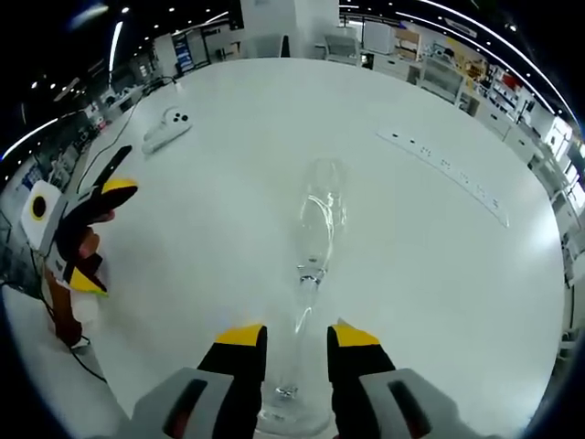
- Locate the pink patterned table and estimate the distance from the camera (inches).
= Pink patterned table not found
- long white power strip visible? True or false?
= True
